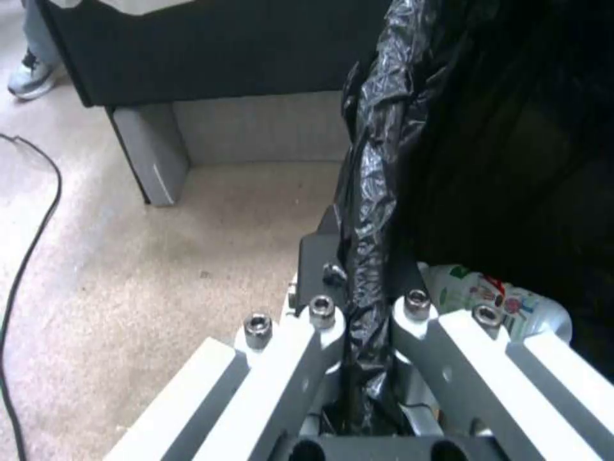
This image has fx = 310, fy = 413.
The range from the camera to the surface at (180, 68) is 495mm.
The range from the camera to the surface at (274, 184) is 678mm.
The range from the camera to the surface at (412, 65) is 110mm.
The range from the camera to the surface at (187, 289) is 539mm.
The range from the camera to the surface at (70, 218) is 683mm.
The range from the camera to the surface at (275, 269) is 545mm.
